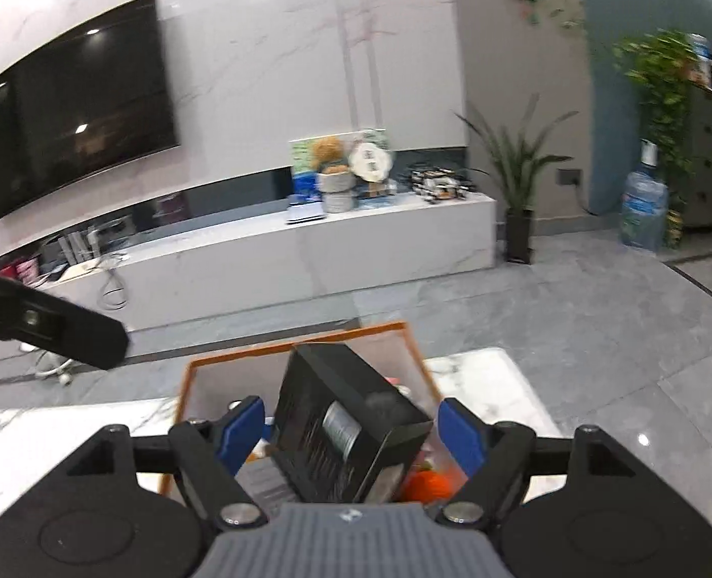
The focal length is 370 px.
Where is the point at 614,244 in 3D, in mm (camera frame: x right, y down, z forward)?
(1402, -267, 1715)

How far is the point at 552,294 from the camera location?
135.8 cm

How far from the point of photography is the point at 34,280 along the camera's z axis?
4.743 ft

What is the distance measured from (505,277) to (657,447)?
95.5cm

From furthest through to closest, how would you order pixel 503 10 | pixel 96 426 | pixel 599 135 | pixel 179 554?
1. pixel 599 135
2. pixel 503 10
3. pixel 96 426
4. pixel 179 554

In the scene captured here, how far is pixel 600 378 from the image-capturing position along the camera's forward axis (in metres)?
0.928

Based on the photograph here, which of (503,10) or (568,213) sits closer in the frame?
(503,10)

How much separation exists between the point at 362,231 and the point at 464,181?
0.522m

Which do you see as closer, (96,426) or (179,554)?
(179,554)

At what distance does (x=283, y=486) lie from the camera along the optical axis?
248mm

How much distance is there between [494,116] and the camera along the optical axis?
1.564 m

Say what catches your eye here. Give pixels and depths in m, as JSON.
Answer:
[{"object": "black box", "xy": [345, 429], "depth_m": 0.214}, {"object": "open container", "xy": [413, 351], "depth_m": 0.336}, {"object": "white marbled tabletop", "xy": [486, 378], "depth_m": 0.442}]

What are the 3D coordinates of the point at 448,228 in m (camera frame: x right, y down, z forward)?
(0.372, -0.247, 1.489)

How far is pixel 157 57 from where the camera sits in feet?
3.740

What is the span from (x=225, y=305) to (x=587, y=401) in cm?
134.4

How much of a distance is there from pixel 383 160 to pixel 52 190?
1.492 metres

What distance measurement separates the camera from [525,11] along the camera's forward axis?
1.328 metres

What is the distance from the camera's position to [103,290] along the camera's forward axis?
53.46 inches
